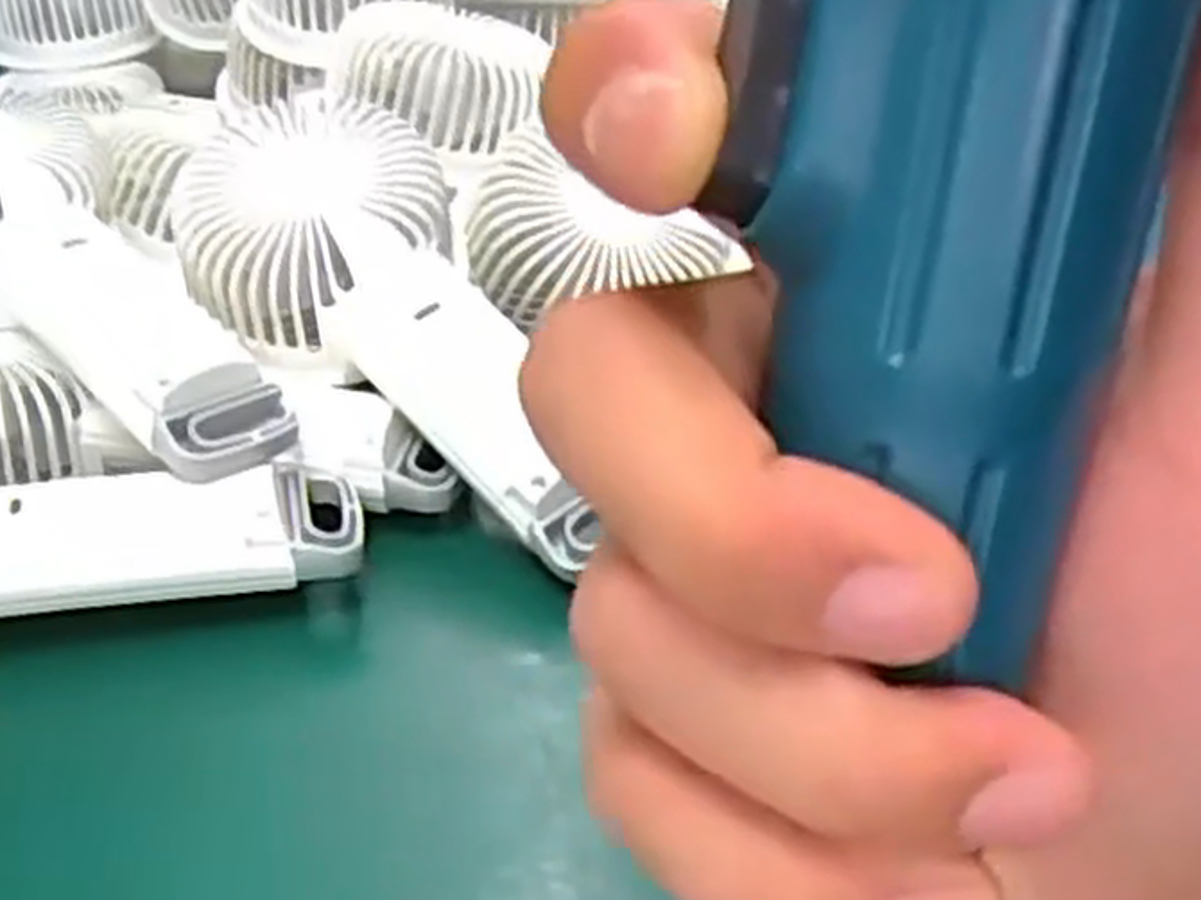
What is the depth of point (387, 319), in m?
0.378
